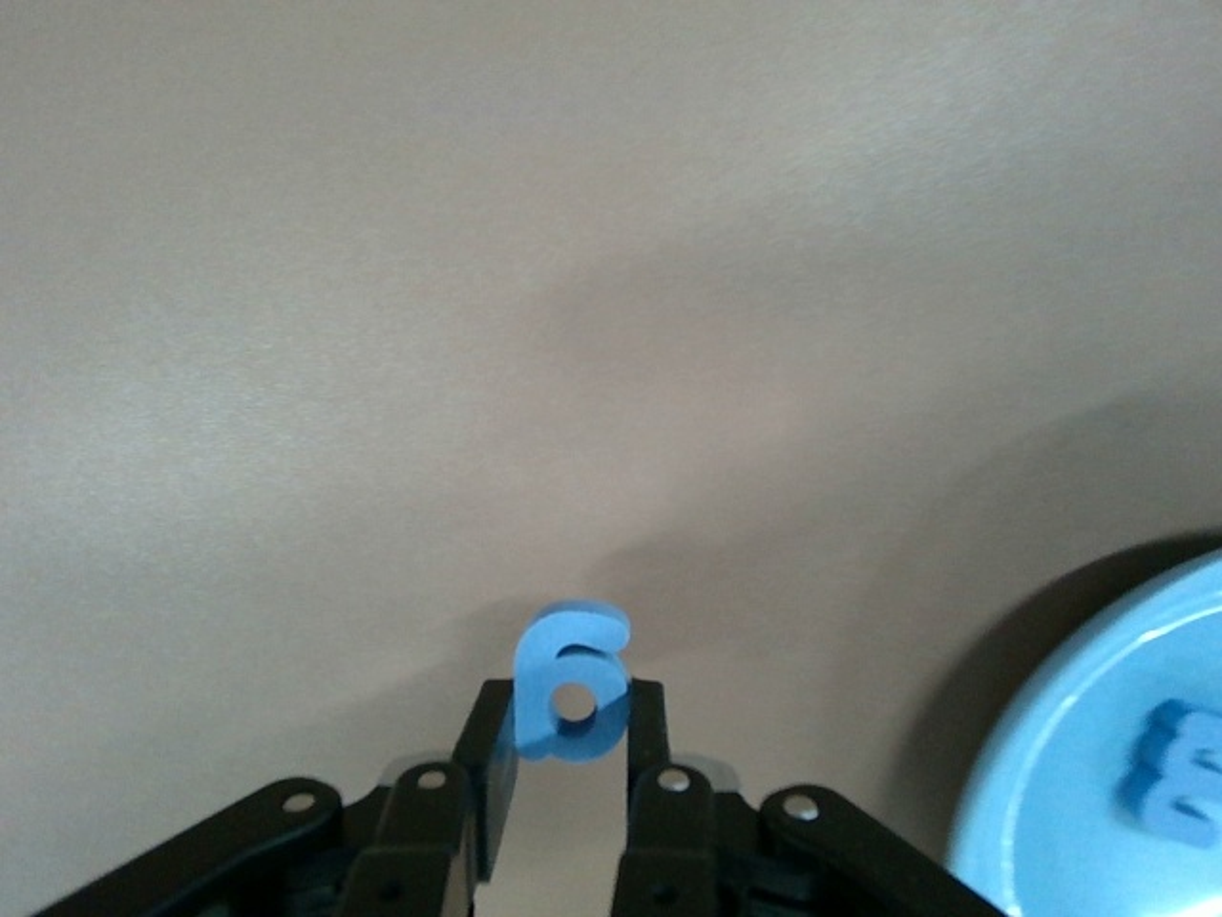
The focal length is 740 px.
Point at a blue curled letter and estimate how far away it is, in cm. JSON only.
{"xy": [569, 644], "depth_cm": 15.2}
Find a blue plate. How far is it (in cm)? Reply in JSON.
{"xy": [1093, 801], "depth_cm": 20.2}
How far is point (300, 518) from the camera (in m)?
0.19
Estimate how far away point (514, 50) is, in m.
0.17
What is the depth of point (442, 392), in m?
0.19
